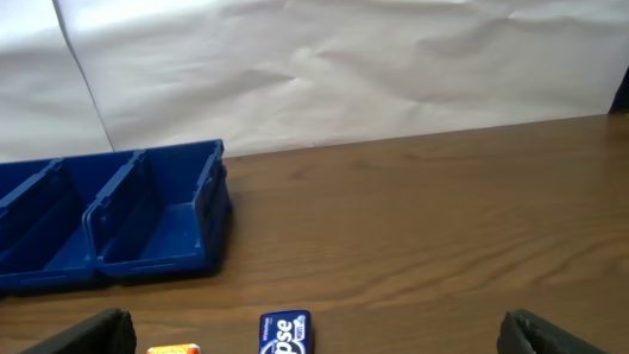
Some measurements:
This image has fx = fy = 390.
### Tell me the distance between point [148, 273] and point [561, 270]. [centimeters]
37.4

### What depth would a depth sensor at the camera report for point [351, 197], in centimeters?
48.0

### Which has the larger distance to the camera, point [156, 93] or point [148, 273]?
point [156, 93]

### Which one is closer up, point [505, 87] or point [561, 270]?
point [561, 270]

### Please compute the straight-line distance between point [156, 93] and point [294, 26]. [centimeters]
21.9

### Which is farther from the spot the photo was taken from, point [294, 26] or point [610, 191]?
point [294, 26]

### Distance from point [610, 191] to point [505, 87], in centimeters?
23.0

